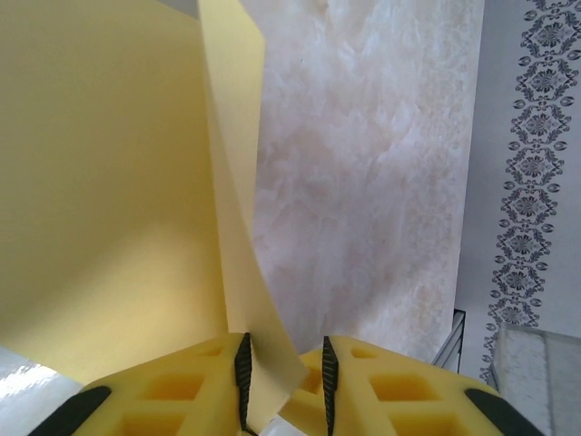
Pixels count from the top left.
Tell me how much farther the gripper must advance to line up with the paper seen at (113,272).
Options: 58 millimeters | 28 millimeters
28 millimeters
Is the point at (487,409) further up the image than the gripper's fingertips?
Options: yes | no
no
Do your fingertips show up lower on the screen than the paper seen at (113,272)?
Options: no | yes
yes
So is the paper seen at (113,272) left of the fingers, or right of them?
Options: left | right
left
